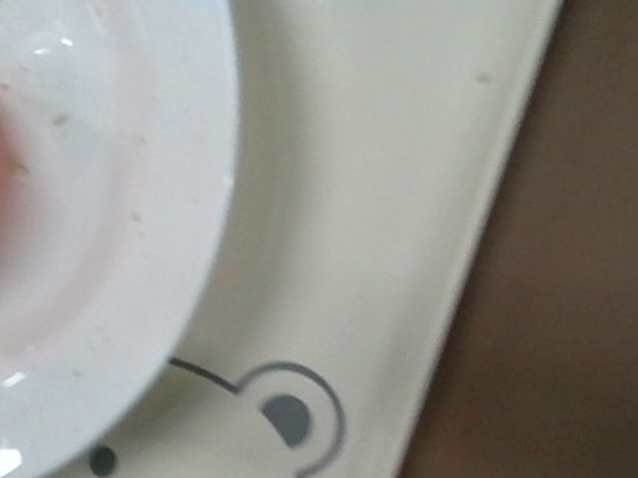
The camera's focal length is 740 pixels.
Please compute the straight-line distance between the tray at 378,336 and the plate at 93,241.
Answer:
0.089 m.
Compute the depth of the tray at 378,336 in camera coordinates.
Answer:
0.209 m.
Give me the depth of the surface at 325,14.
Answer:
0.212 m.
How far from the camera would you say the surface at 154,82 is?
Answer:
0.212 m.
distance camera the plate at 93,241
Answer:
0.221 m.
